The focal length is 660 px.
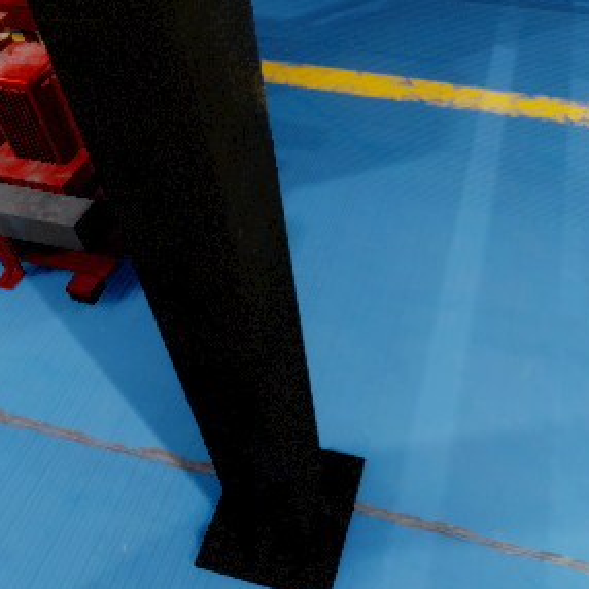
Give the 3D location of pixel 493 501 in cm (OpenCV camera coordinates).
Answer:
(58, 57, 198)

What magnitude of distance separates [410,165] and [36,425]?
168cm

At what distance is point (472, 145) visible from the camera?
113 inches

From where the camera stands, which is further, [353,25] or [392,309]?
[353,25]

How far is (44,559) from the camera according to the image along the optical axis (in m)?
2.07

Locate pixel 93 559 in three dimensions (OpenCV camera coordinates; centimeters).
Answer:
(-51, 67, 205)

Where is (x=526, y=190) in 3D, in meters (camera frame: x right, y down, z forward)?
(0.99, -0.44, 2.67)

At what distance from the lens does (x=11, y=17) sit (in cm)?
284

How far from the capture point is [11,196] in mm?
2394

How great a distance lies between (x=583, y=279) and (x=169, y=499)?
1.56 m

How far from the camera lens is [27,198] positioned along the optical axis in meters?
2.38

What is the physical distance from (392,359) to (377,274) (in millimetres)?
358

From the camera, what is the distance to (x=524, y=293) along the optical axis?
2.37 meters

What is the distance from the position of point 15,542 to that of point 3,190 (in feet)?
3.59

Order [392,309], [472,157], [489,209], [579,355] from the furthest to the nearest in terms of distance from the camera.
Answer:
[472,157]
[489,209]
[392,309]
[579,355]

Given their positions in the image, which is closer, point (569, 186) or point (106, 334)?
point (106, 334)

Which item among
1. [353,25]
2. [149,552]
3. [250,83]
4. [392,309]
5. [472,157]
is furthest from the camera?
[353,25]

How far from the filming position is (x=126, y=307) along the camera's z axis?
2.55 metres

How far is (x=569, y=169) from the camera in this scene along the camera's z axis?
2.72 metres

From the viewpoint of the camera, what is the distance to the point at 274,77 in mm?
3339

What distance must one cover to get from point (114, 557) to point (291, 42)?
2.60m

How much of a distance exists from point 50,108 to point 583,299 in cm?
198

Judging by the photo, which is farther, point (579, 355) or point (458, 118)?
point (458, 118)
